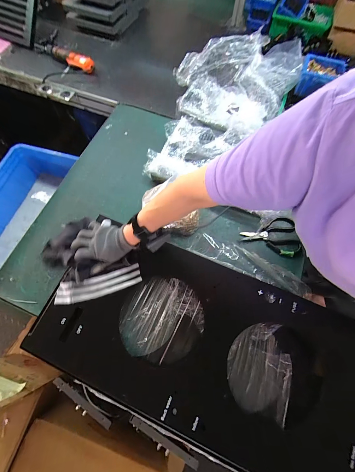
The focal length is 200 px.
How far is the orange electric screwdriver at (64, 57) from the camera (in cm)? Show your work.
Opposite edges: (34, 44), (94, 67)
Real size parallel to the image plane ≈ 27.6 cm
Size in pixels = √((94 − 34)² + (67 − 44)²) = 64 px
Distance = focal length × real size / size in pixels = 200 × 27.6 / 64 = 86.2 cm
